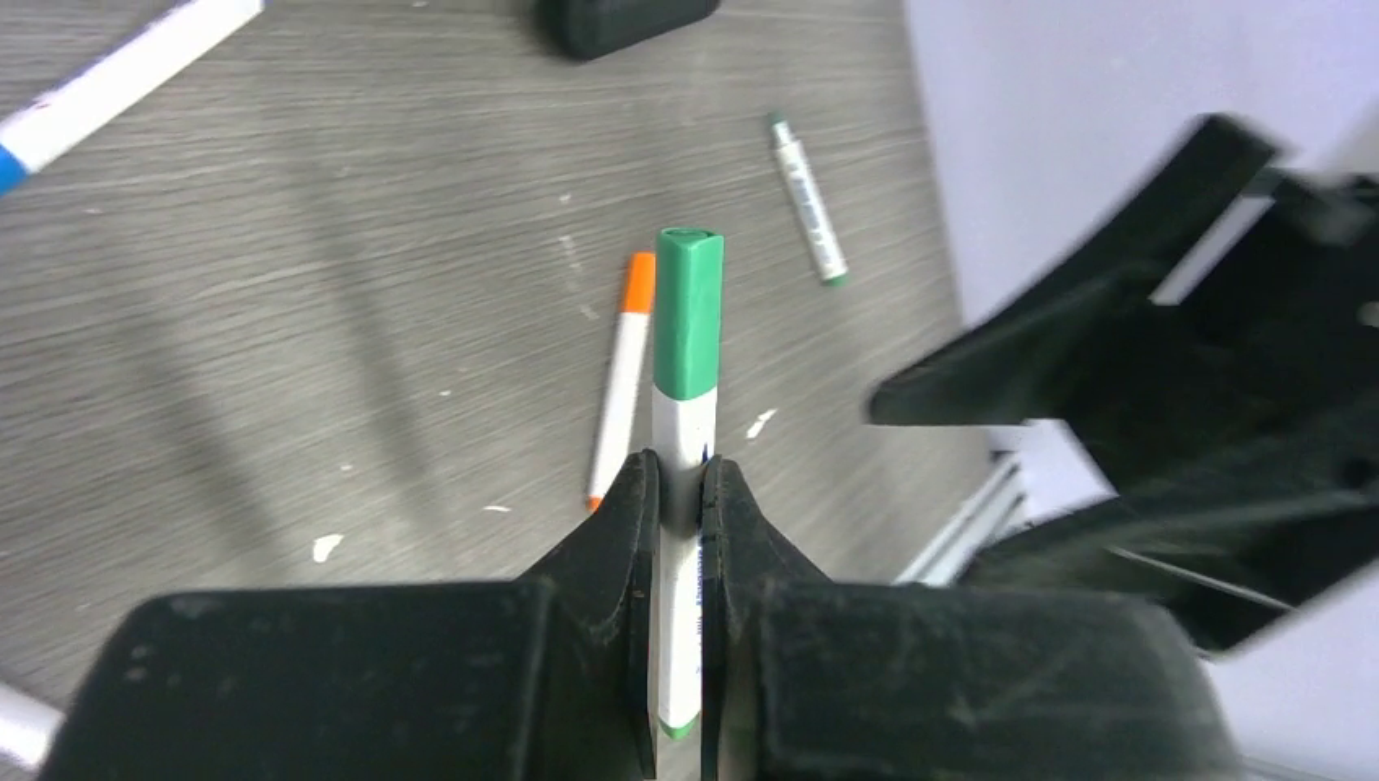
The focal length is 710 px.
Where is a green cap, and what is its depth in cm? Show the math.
Position in the image: (687, 316)
Endpoints: (683, 399), (691, 230)
Size in the image = √((691 - 683)² + (399 - 230)²) = 169 px
Real size ≈ 3.0 cm
Distance = focal length · real size / size in the image = 710 · 3.0 / 169 = 12.6 cm
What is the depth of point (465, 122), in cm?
27.8
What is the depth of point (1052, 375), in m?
0.21
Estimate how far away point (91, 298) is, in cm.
19.6
